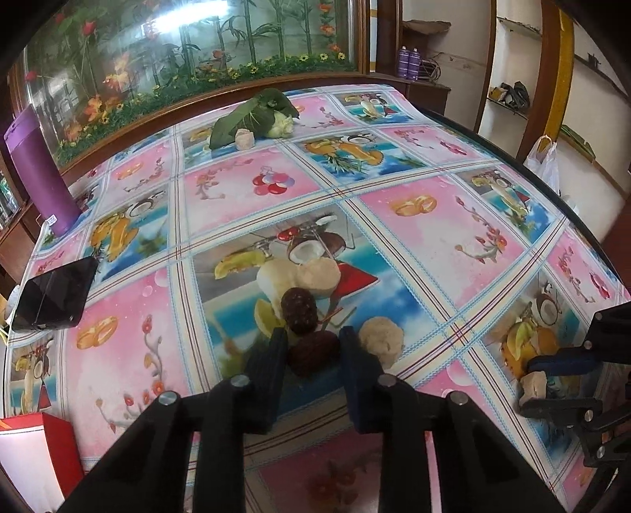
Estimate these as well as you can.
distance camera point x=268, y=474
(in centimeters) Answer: 8.5 centimeters
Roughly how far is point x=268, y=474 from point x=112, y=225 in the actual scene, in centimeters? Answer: 29.0 centimeters
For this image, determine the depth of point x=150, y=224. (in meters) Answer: 0.201 meters
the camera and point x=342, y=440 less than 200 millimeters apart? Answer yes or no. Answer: Yes
